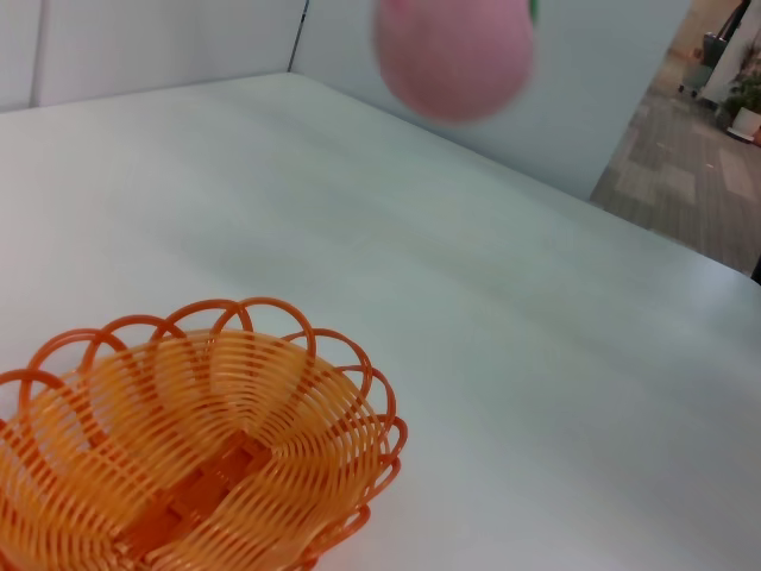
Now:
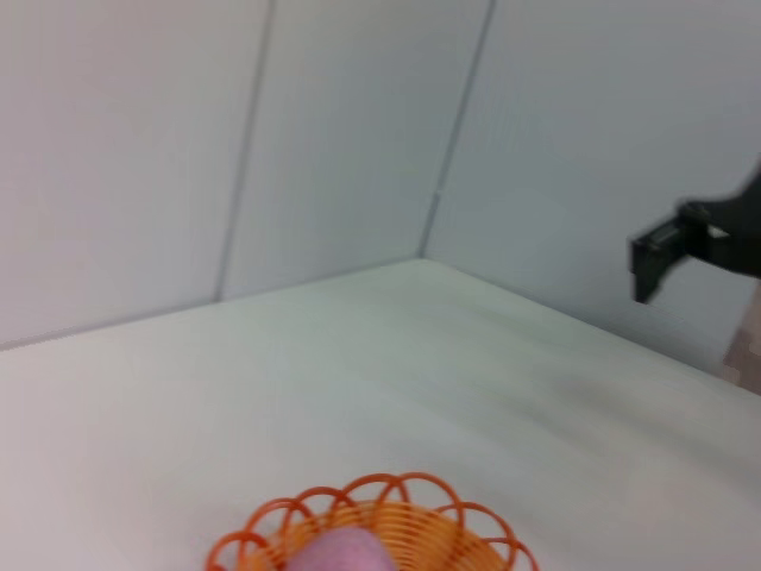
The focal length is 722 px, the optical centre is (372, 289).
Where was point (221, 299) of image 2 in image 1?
[37, 105]
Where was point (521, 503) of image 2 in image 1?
[382, 329]
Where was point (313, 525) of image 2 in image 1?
[127, 359]
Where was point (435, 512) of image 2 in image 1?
[283, 340]
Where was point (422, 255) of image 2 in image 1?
[290, 69]
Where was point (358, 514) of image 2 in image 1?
[188, 346]
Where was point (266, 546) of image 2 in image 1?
[61, 386]
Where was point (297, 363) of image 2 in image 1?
[129, 180]
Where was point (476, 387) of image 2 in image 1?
[341, 210]
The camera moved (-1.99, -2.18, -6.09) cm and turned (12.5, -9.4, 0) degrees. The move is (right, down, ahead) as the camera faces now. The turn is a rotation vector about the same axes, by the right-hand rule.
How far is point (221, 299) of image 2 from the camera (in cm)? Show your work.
In image 1: (37, 105)
Lens distortion: small
Without the rotation = (37, 105) rotated by (-12.5, 9.4, 0) degrees = (180, 272)
Shift in x = 180 - 221 = -41 px
Pixels from centre = 180 - 372 = -192 px
Depth = (focal length * move right - pixels from centre * move ahead) / shift = (722 * (-1.99) - (-192) * (-6.09)) / (-41) = (-1436.78 - 1169.28) / (-41) = -2606.06 / (-41) = 63.6 cm
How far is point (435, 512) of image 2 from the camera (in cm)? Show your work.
In image 1: (283, 340)
Lens distortion: small
Without the rotation = (283, 340) rotated by (-12.5, 9.4, 0) degrees = (401, 503)
Shift in x = 401 - 435 = -34 px
Pixels from centre = 401 - 372 = 29 px
Depth = (focal length * move right - pixels from centre * move ahead) / shift = (722 * (-1.99) - 29 * (-6.09)) / (-34) = (-1436.78 - (-176.61)) / (-34) = -1260.17 / (-34) = 37.1 cm
